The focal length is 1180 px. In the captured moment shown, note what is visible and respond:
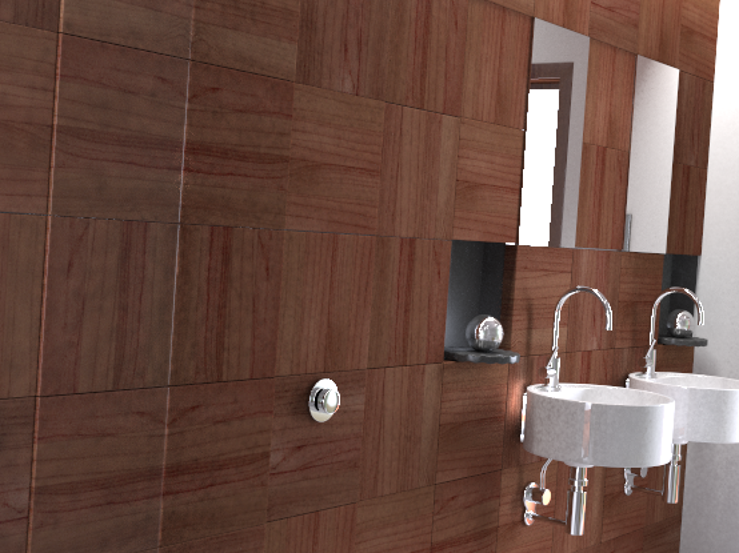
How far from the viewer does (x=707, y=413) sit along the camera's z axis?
1631 mm

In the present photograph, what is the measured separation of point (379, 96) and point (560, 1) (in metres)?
0.37

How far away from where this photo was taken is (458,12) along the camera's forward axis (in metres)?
1.91

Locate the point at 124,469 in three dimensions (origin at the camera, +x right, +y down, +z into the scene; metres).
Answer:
(-0.46, 0.36, 2.27)

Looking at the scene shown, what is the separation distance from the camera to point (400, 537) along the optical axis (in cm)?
197

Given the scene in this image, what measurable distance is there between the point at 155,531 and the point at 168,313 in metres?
0.42

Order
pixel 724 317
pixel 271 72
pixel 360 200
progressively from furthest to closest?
pixel 271 72 > pixel 360 200 > pixel 724 317

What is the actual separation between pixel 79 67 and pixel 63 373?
21.4 inches

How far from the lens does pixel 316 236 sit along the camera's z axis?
2.10 metres

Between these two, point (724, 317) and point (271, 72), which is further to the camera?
point (271, 72)

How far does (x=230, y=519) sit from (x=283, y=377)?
11.8 inches

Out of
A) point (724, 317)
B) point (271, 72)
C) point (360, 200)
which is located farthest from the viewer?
point (271, 72)

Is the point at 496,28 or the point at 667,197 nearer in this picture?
the point at 667,197

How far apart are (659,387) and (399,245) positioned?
20.5 inches

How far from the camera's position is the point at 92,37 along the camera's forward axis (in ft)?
7.00

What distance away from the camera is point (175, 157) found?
2.30 metres

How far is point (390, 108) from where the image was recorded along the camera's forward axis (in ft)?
6.55

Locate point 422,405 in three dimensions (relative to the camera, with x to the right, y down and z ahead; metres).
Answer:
(0.09, 0.21, 1.95)

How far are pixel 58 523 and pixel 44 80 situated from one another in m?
0.78

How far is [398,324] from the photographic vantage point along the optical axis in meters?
1.98

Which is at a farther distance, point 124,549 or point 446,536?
point 124,549

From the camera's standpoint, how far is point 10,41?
202 centimetres

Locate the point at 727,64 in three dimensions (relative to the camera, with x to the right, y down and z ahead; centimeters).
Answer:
(50, -30, 162)
